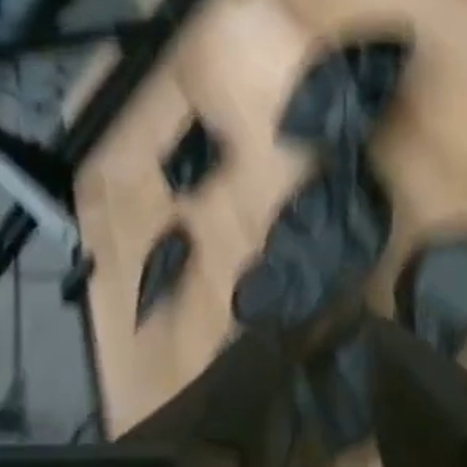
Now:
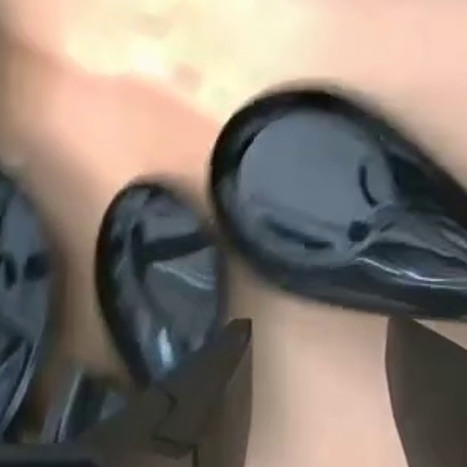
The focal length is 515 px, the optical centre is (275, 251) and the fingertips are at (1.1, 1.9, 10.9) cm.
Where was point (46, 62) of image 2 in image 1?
[427, 139]
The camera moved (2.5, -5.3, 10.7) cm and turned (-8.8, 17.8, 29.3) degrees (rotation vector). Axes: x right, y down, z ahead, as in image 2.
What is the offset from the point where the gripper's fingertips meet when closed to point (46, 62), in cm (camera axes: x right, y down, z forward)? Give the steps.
Match in image 1: (427, 139)
Lens distortion: small
With the camera's turn undone = (427, 139) rotated by (8.8, -17.8, -29.3) degrees = (177, 37)
Disparity in x = 177 - 46 = 131 px
Pixels from centre = 177 - 275 = -98 px
Depth = (focal length * move right - pixels from centre * move ahead) / disparity = (515 * 2.5 - (-98) * 10.7) / 131 = (1287.5 - (-1048.6)) / 131 = 2336.1 / 131 = 17.8 cm
Right of the camera = (x - centre x) * depth / focal length = (46 - 275) * 17.8 / 515 = -7.9 cm
Down from the camera = (y - centre y) * depth / focal length = (62 - 251) * 17.8 / 515 = -6.5 cm
From the fingertips = (right, down, depth) - fingertips = (-7.9, -6.5, 17.8) - (1.1, 1.9, 10.9) = (-9.0, -8.4, 6.9) cm
Between the fingers? no
